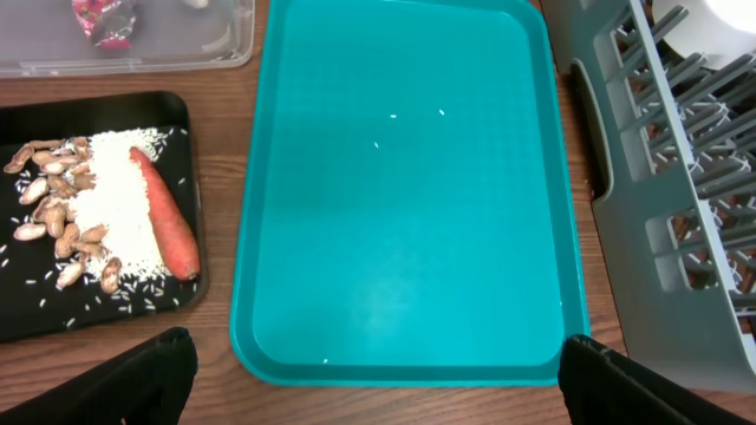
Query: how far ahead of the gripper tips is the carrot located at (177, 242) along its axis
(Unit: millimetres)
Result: Roughly 188 mm ahead of the tips.
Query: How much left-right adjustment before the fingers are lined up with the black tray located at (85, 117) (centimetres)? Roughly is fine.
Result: 25 cm left or so.
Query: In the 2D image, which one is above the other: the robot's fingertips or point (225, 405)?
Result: In the 2D image, the robot's fingertips are above point (225, 405).
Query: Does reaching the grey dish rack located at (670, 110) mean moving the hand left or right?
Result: Looks like right.
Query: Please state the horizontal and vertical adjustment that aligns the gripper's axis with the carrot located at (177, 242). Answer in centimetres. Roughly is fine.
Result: Move the gripper 16 cm left and 8 cm down.
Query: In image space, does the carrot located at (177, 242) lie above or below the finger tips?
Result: In the 2D image, the carrot located at (177, 242) is above the finger tips.
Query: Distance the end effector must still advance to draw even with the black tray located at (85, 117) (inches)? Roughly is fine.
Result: The black tray located at (85, 117): 10 in.
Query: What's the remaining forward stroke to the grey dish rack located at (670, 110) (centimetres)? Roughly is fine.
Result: Roughly 24 cm ahead of the tips.
